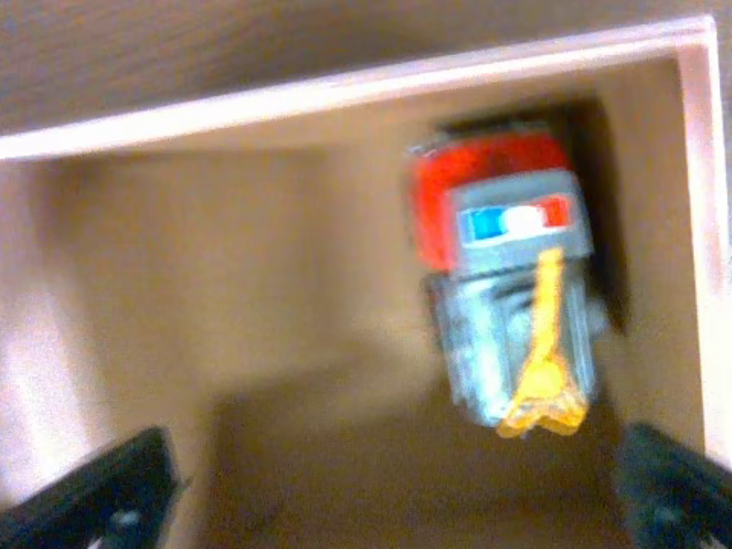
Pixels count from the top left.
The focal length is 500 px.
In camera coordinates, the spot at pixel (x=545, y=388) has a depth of 15.8 centimeters.
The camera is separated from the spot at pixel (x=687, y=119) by 11.9 centimeters.
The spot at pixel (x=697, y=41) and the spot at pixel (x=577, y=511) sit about 21.0 centimeters from each other.
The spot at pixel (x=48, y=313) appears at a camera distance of 25.9 centimeters.
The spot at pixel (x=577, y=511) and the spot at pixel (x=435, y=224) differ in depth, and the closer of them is the spot at pixel (x=435, y=224).
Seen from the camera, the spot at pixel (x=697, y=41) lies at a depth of 11.5 centimeters.
